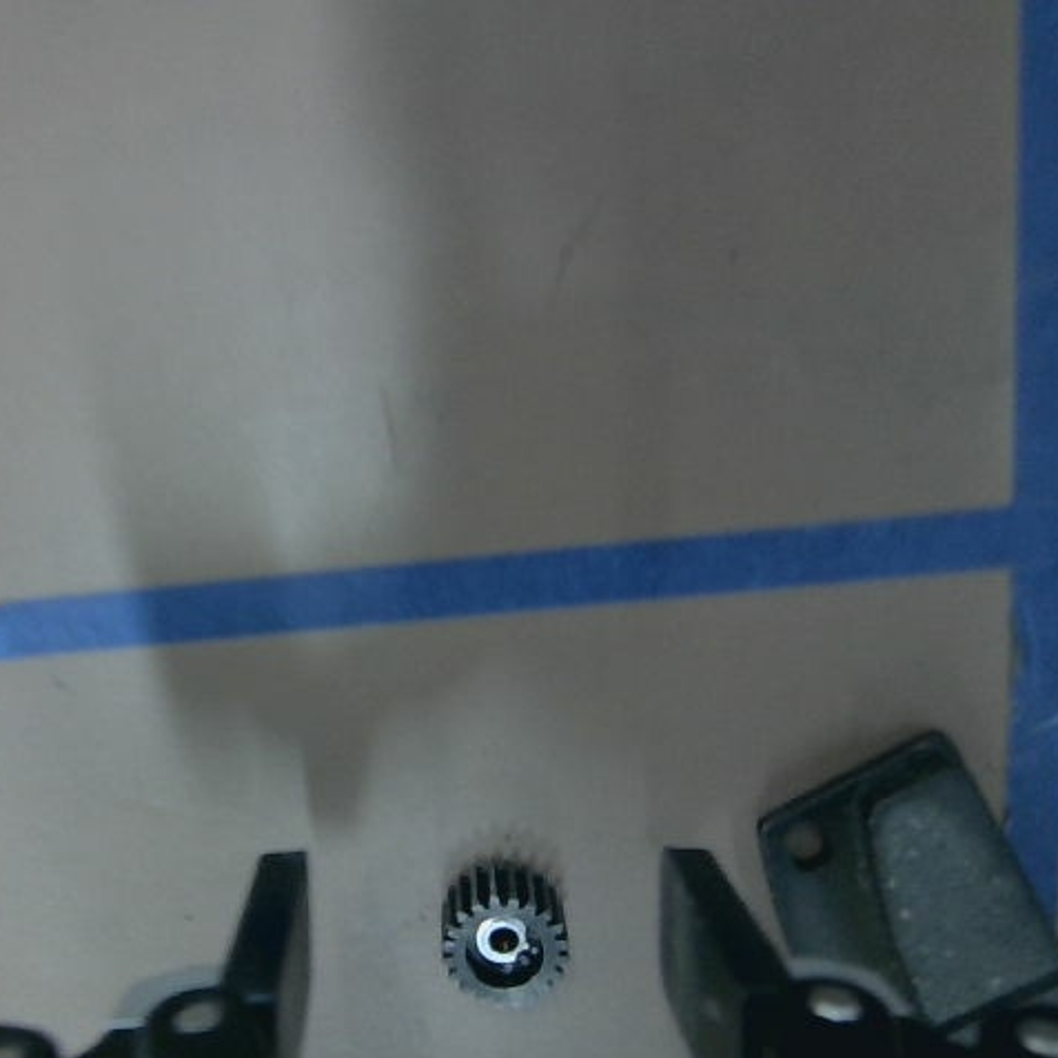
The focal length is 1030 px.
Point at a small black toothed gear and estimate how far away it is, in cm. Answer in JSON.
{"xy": [502, 914], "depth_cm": 17.4}
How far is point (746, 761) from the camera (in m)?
0.17
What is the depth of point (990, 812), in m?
0.16
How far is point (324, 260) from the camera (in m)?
0.16
